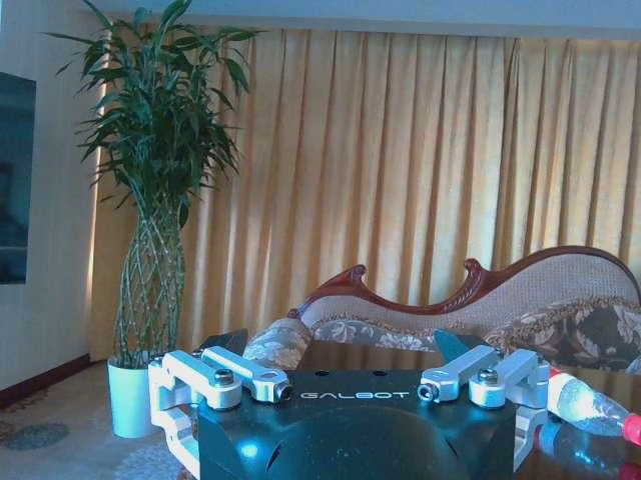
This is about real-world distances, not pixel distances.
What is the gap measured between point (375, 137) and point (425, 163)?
358 millimetres

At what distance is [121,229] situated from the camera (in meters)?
2.670

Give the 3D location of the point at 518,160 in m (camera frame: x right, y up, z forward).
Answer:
(1.223, 0.528, 2.466)

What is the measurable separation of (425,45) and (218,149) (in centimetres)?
145.8

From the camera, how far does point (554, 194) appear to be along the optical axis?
8.080 ft

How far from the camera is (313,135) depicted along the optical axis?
2.557 m

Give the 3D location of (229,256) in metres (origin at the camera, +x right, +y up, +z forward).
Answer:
(-0.611, -0.079, 2.591)

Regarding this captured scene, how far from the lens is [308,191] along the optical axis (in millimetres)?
2566

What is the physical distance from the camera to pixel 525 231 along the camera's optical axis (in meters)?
2.480

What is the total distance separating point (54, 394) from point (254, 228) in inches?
59.40

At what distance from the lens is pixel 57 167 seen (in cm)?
231.1

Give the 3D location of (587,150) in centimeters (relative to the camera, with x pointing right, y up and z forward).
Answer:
(164.7, 58.7, 244.6)

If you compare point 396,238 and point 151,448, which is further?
point 396,238

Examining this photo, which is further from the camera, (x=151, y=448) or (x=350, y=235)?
(x=350, y=235)

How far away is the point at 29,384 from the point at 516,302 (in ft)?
8.731

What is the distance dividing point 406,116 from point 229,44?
1.251 metres

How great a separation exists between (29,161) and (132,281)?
0.723 meters

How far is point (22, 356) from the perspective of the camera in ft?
7.137

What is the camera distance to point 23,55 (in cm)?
203.0

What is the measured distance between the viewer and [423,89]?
249.4 cm

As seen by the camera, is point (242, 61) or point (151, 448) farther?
point (242, 61)
